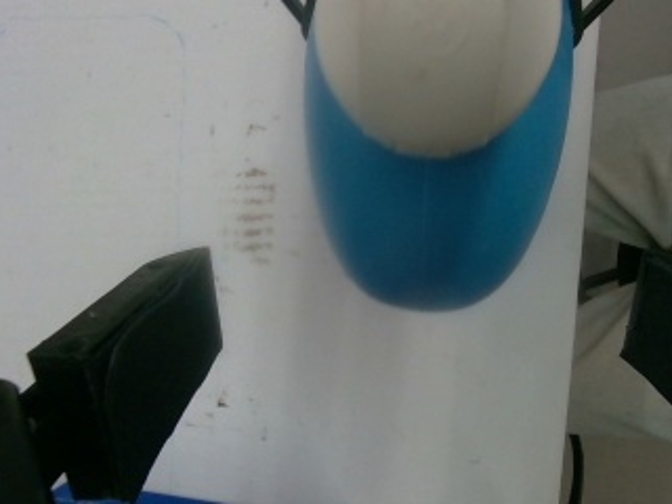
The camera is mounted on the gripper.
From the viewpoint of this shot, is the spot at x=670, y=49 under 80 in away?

yes

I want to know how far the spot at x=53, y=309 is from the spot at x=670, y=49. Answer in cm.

About 109.4 cm.

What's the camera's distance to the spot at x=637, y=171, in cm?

It's about 40.6 cm away.

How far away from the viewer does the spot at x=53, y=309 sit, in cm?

It's 39.0 cm away.

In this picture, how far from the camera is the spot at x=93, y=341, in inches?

It's roughly 2.6 in from the lens.

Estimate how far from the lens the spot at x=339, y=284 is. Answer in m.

0.337 m, roughly.

